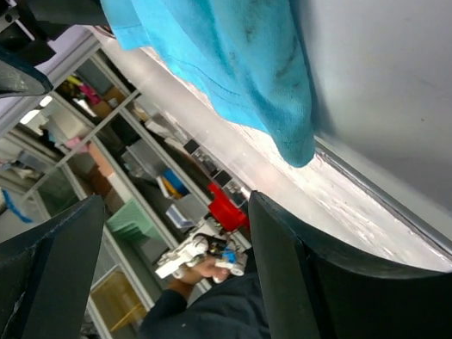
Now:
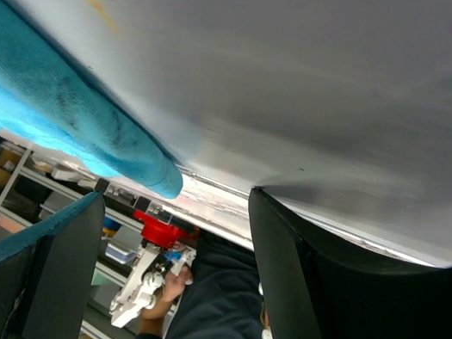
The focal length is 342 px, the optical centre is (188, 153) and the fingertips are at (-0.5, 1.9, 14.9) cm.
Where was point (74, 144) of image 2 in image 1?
[216, 74]
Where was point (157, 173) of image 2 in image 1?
[298, 131]
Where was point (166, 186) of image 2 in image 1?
[299, 150]
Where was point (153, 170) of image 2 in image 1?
[295, 126]
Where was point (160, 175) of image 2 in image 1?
[299, 135]
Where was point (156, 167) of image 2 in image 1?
[300, 123]
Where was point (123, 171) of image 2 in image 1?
[264, 115]
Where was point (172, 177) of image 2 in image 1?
[307, 145]
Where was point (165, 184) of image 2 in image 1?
[299, 147]
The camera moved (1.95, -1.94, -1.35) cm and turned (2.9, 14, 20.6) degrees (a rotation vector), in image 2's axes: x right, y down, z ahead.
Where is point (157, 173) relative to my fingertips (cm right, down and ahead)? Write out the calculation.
Match in image 1: (298, 131)
Lens distortion: small
Corrected for the turn = (298, 131) rotated by (-2.9, -14, -20.6) degrees = (201, 128)
Parallax in y = 128 - 173 = -45 px
Pixels from centre = 128 - 153 = -25 px
Depth = (focal length × move down - pixels from centre × move ahead) / parallax = (342 × (-1.94) - (-25) × (-1.35)) / (-45) = (-663.48 - 33.75) / (-45) = -697.23 / (-45) = 15.5 cm
Right of the camera = (x - centre x) × depth / focal length = (157 - 188) × 15.5 / 342 = -1.4 cm
Down from the camera = (y - centre y) × depth / focal length = (173 - 153) × 15.5 / 342 = 0.9 cm
Offset = (right, down, depth) - fingertips = (-1.4, 0.9, 15.5) - (-0.5, 1.9, 14.9) = (-0.9, -1.0, 0.6) cm
If I closed now, would that point be between the fingertips? maybe
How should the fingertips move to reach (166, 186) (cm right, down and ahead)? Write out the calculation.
Match in image 1: (299, 150)
Lens distortion: small
Corrected for the turn = (299, 150) rotated by (-2.9, -14, -20.6) degrees = (209, 144)
Parallax in x = 209 - 166 = 43 px
Pixels from centre = 209 - 188 = 21 px
Depth = (focal length × move right - pixels from centre × move ahead) / parallax = (342 × 1.95 - 21 × (-1.35)) / 43 = (666.9 - (-28.35)) / 43 = 695.25 / 43 = 16.2 cm
Right of the camera = (x - centre x) × depth / focal length = (166 - 188) × 16.2 / 342 = -1.0 cm
Down from the camera = (y - centre y) × depth / focal length = (186 - 153) × 16.2 / 342 = 1.6 cm
Offset = (right, down, depth) - fingertips = (-1.0, 1.6, 16.2) - (-0.5, 1.9, 14.9) = (-0.5, -0.3, 1.3) cm
If I closed now, would that point be between the fingertips? maybe
